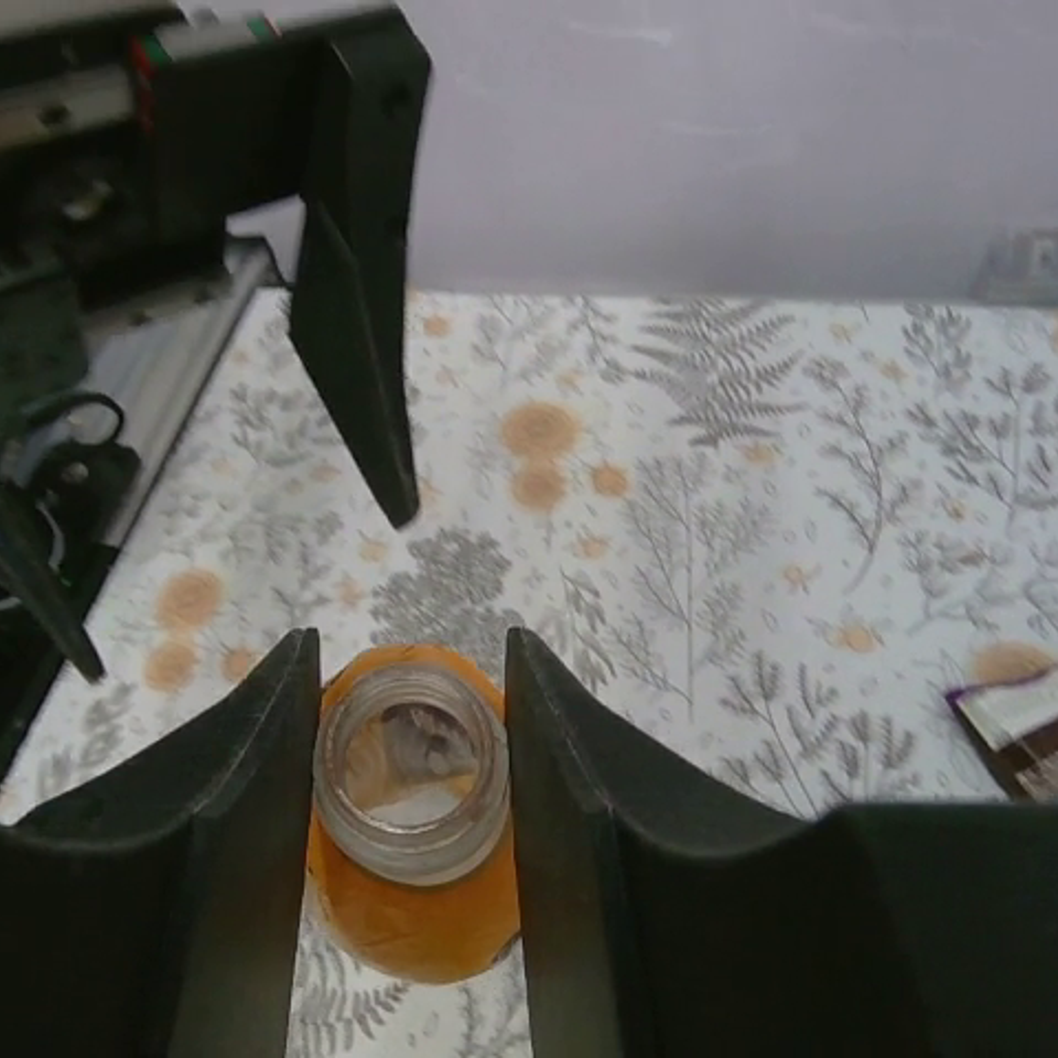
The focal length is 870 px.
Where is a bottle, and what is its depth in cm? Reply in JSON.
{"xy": [411, 869], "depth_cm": 13.7}
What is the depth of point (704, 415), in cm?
49.1
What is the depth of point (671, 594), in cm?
42.9
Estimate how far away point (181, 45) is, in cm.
16.8
